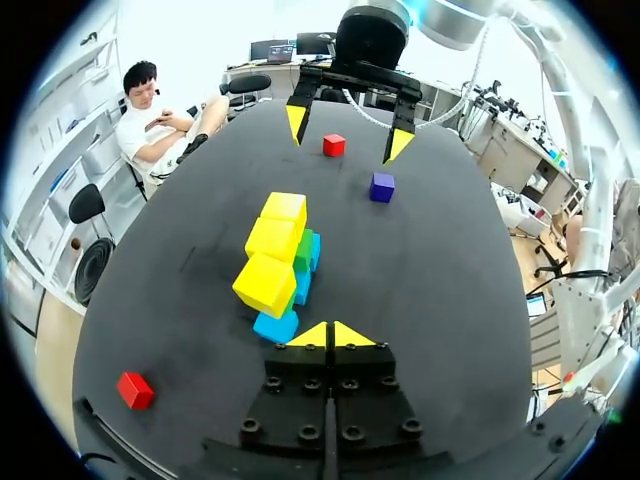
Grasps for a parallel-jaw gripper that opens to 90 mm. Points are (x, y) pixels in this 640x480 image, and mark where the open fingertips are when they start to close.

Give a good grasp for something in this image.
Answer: [[320, 142], [349, 156]]

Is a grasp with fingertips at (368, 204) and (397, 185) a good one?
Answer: Yes

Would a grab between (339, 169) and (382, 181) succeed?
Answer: No

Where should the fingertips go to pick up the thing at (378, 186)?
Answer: [[363, 188], [396, 195]]

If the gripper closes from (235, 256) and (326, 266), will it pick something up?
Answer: Yes

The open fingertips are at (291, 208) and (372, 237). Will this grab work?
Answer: No

